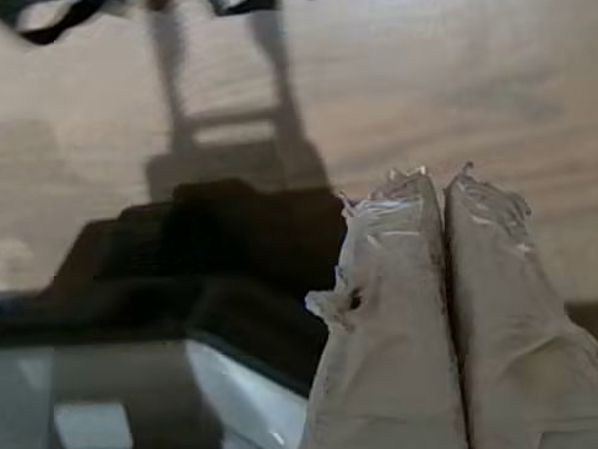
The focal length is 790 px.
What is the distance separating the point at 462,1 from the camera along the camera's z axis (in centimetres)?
59.5

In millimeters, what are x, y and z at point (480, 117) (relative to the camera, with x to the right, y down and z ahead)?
(147, -86, 628)

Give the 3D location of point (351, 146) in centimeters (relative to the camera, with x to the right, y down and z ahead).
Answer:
(4.6, -6.5, 67.2)

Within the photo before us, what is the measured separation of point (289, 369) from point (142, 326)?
0.295 ft

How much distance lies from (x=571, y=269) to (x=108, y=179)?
1.407 ft

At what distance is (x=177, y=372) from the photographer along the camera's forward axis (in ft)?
1.506

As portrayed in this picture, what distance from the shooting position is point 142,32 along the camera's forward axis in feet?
2.235

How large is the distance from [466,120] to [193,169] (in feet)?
0.820

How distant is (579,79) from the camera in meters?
0.592

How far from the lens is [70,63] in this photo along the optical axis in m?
0.715

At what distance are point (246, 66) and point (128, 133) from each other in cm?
13.5

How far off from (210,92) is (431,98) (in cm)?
19.0

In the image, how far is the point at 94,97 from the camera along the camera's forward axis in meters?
0.723

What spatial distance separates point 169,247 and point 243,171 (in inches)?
3.66

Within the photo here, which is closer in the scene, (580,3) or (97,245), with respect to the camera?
(580,3)

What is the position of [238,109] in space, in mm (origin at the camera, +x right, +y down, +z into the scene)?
(-50, -97, 687)

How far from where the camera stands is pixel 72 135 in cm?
74.7

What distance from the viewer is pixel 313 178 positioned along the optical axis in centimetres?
69.5

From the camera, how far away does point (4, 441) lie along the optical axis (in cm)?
51.4
